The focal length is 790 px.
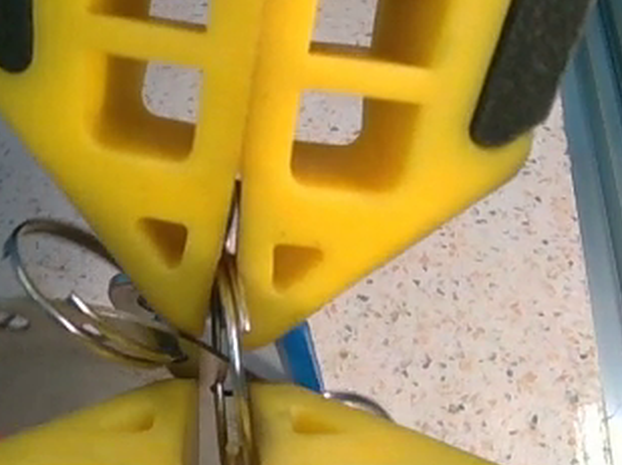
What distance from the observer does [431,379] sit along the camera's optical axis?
274 mm

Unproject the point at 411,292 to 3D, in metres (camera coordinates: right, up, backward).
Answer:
(0.035, -0.021, -0.293)

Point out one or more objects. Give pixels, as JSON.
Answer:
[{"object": "thin wire ring", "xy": [226, 349]}]

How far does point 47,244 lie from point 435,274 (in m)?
0.148

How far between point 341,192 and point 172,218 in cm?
1.7

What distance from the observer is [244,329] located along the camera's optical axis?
83 millimetres

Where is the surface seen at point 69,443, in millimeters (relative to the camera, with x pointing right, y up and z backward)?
(-23, -20, -75)

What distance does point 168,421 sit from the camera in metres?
0.080

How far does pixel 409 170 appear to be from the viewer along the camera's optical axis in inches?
2.88

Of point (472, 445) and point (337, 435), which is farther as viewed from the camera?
point (472, 445)

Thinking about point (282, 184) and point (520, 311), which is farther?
point (520, 311)

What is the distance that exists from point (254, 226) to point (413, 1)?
2.6 centimetres

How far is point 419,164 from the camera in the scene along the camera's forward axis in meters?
0.073

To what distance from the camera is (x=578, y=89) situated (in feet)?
1.188

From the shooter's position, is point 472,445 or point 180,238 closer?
point 180,238

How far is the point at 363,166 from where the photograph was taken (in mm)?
79

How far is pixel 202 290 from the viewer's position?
0.082m

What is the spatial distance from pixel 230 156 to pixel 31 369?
22.3 centimetres
